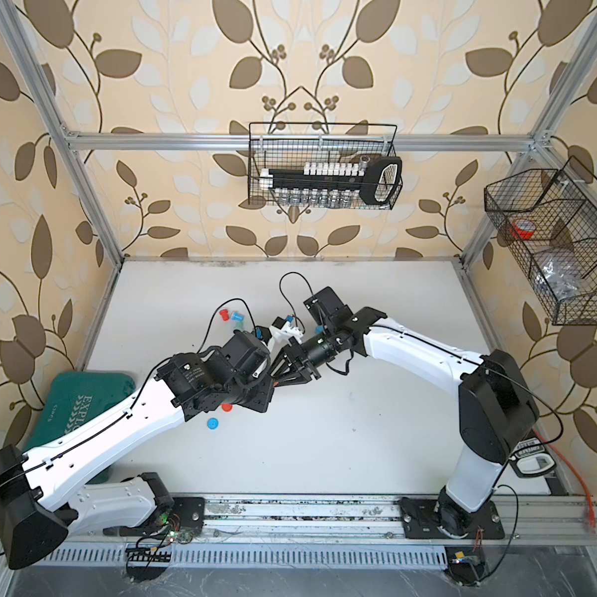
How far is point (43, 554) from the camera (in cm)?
43.2
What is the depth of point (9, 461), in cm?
41.1
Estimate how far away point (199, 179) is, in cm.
103.1
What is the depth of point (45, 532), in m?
0.404
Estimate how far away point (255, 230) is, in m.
1.171
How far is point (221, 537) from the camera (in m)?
0.732
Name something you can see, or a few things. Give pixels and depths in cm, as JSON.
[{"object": "socket rail tool black", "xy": [375, 179], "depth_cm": 84.6}]
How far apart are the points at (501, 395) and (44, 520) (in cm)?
59.1
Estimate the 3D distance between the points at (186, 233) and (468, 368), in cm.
92.3
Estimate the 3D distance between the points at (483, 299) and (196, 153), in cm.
99.2
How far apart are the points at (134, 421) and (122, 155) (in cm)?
77.8
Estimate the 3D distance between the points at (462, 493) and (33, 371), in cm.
92.2
